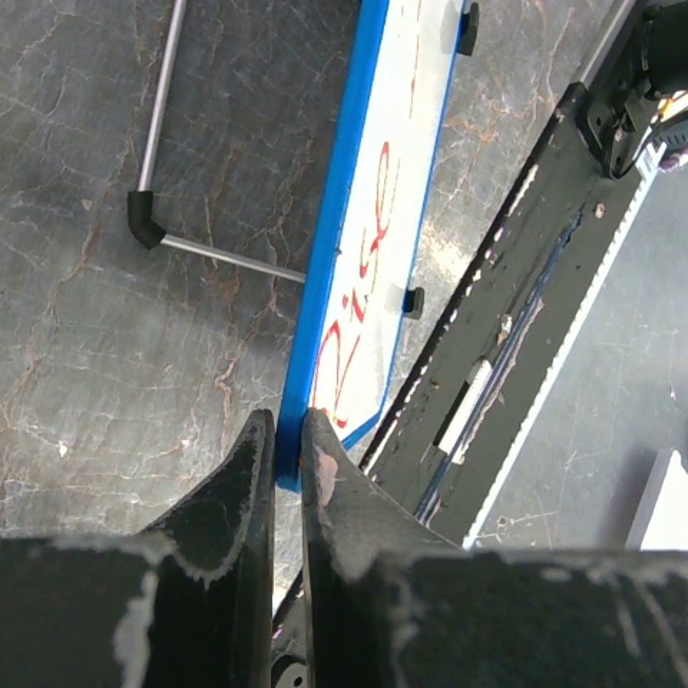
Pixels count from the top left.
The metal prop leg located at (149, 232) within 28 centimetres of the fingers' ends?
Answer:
yes
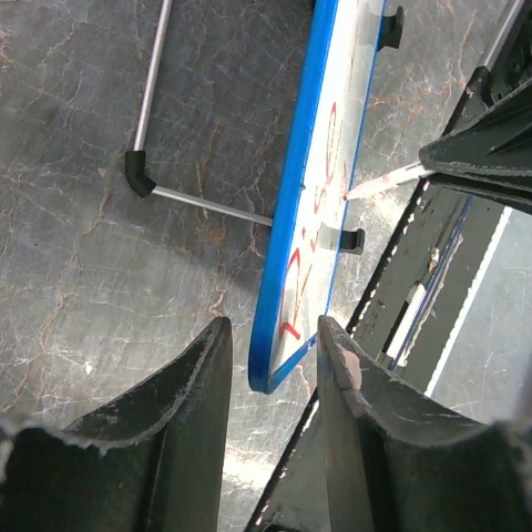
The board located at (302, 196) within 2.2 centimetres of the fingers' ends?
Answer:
no
